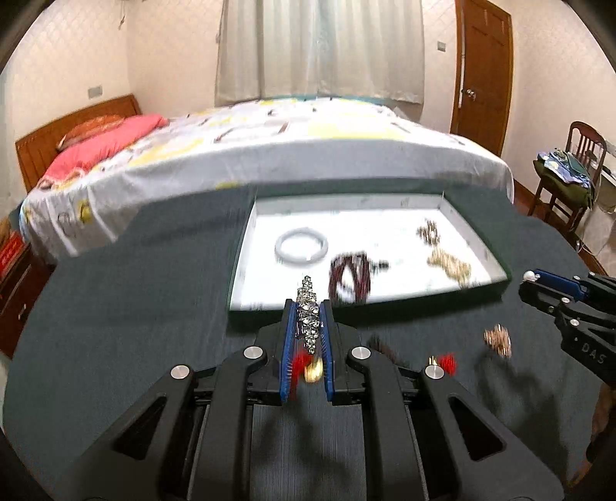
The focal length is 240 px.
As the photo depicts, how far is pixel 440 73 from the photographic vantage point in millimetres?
1396

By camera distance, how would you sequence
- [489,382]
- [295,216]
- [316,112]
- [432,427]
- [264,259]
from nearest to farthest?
[432,427] → [489,382] → [264,259] → [295,216] → [316,112]

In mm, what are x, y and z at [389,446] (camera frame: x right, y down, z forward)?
(18, 45, 38)

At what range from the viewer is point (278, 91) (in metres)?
1.49

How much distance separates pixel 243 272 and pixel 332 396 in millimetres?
225

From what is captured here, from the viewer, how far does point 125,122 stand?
96.7 centimetres

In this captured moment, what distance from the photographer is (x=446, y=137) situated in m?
0.62

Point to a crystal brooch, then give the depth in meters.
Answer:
(308, 315), 0.123 meters

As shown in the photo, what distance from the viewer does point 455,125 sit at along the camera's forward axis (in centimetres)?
169.9

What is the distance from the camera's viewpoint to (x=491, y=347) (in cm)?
18.0

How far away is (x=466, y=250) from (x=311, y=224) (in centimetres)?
24.0

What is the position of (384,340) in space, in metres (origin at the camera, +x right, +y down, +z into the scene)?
(0.073, 0.087, 0.206)

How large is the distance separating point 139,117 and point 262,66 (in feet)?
3.10

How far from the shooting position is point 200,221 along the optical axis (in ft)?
1.29

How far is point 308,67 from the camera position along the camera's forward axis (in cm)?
136.7

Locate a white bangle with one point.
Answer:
(301, 246)

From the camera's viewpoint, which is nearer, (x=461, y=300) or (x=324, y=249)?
(x=461, y=300)

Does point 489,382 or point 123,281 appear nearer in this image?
point 489,382

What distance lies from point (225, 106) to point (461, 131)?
2123mm
